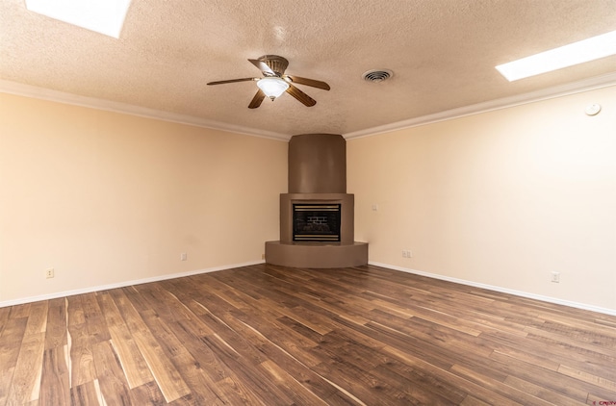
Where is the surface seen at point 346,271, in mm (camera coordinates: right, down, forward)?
(627, 1135, 4527)

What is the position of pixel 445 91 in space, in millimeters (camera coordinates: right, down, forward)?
(1606, -1301, 3215)

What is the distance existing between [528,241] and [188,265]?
4693 mm

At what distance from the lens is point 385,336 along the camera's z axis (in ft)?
7.77

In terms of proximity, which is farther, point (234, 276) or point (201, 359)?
point (234, 276)

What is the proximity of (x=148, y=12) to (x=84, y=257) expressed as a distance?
3.10 meters

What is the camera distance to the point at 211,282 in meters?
3.92

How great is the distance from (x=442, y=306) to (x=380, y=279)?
43.6 inches

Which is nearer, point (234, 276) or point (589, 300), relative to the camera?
point (589, 300)

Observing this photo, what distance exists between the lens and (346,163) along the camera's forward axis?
5461 mm

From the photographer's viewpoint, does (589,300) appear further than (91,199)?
No

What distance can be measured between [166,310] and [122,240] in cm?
147

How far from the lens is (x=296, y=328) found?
2.50 m

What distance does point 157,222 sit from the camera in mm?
4023

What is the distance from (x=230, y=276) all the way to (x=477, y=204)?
12.2 feet

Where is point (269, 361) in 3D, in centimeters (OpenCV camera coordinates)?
(-28, 115, 200)

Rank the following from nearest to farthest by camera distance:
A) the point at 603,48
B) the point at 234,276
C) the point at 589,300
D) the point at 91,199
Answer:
the point at 603,48
the point at 589,300
the point at 91,199
the point at 234,276

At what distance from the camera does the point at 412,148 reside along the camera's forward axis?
14.6 feet

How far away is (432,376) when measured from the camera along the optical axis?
183 cm

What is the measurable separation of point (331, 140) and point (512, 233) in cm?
324

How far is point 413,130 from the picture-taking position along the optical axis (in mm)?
4438

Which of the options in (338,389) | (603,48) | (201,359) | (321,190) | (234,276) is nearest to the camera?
(338,389)

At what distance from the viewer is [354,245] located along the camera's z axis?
489 centimetres
